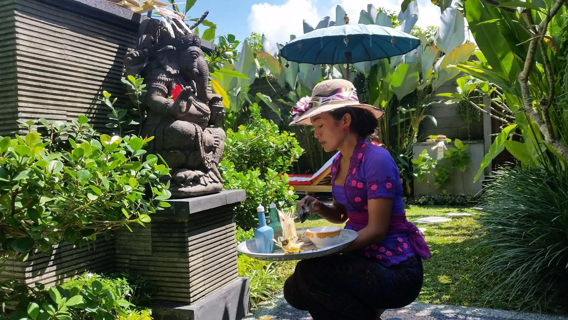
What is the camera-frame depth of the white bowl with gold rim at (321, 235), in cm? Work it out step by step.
Edge pixels: (306, 233), (340, 229)
Actual size across the view ≈ 17.2 cm
Size in pixels = √((340 − 306)² + (233 − 229)²) = 34 px
Focal length ≈ 430 px
Depth = focal length × actual size / size in pixels = 430 × 17.2 / 34 = 217.5 cm
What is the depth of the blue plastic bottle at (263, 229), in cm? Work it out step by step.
Edge pixels: (260, 204), (260, 253)
Actual size across the view ≈ 24.7 cm
Size in pixels = 253 − 204 = 49 px
Depth = focal length × actual size / size in pixels = 430 × 24.7 / 49 = 216.8 cm
